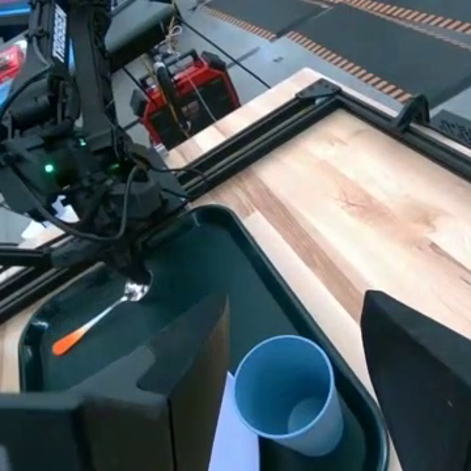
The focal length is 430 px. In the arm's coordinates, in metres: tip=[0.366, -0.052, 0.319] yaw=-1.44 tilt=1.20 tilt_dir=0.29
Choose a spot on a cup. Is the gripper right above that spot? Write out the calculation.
Cup: pixel (284, 386)
Spot straight below the gripper: below the picture
Gap right in the picture ≈ -0.091 m
Gap up in the picture ≈ 0.125 m
Picture right, in the arm's axes = (cos(yaw), sin(yaw)) = (cos(-1.44), sin(-1.44)) = (0.130, -0.991)
Picture up, in the arm's axes = (-sin(yaw), cos(yaw)) = (0.991, 0.130)
Move = gap right · picture right + gap up · picture up = -0.091 · (0.130, -0.991) + 0.125 · (0.991, 0.130) = (0.112, 0.106) m
Target = tip + move = (0.366, -0.052) + (0.112, 0.106) = (0.478, 0.054) m
Distance to move = √(0.112² + 0.106²) = 0.154 m
Lined up (within 0.02 m)? 0.154 ≥ 0.02, so no
